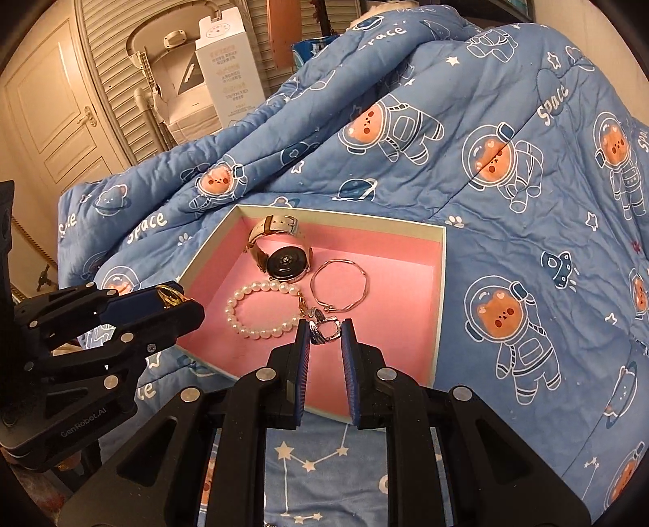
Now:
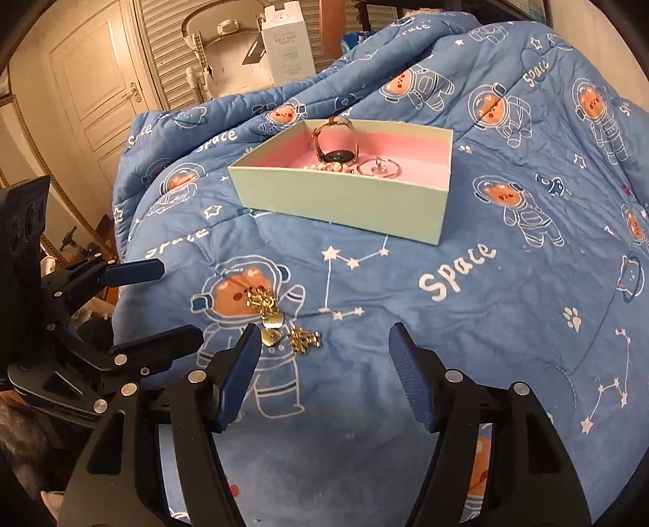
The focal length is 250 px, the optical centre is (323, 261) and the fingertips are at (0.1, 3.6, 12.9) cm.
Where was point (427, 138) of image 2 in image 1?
[407, 238]
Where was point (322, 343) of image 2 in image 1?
out of view
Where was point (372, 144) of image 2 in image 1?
[331, 239]
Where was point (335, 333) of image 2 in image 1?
out of view
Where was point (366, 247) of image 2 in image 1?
[322, 443]
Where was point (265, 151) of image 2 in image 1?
[193, 273]
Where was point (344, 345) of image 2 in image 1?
out of view
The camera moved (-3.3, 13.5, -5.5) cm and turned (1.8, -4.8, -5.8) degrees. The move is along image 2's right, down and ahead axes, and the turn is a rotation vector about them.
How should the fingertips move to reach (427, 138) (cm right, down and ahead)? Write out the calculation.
In image 1: (407, 238)
Lens distortion: too large to triangulate
Depth by eye ≈ 24.4 cm
Right of the camera ≈ 11.9 cm
Down from the camera ≈ -14.1 cm
From the fingertips = (right, down, depth) - fingertips = (11.9, -14.1, 24.4) - (0.1, 3.6, 12.9) = (11.8, -17.7, 11.5) cm
Between the fingers? no
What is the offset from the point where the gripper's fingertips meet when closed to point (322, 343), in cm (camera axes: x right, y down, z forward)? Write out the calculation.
In image 1: out of view, so can't triangulate
Depth by eye ≈ 13.7 cm
Right of the camera = (x - centre x) · depth / focal length = (322 - 323) · 13.7 / 250 = -0.1 cm
Down from the camera = (y - centre y) · depth / focal length = (343 - 261) · 13.7 / 250 = 4.5 cm
From the fingertips = (right, down, depth) - fingertips = (-0.1, 4.5, 13.7) - (0.1, 3.6, 12.9) = (-0.2, 0.9, 0.8) cm
Between the fingers? maybe
